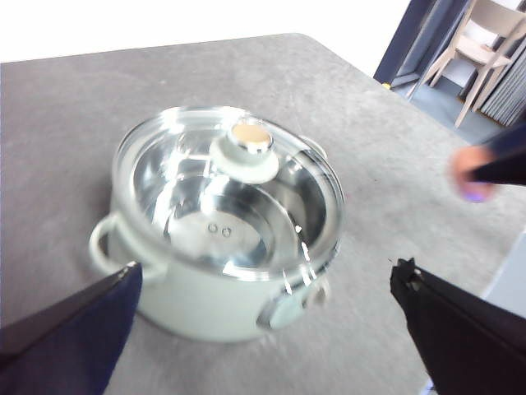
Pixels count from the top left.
Give the distance from the end effector fingertips to the lid at 260,206.

378 mm.

What is the forward (approach-axis) distance from the jaw tips to the pot at 227,202?

352 mm.

Operator question: is the pot at 227,202 on the right of the gripper? Answer yes or no.

No.

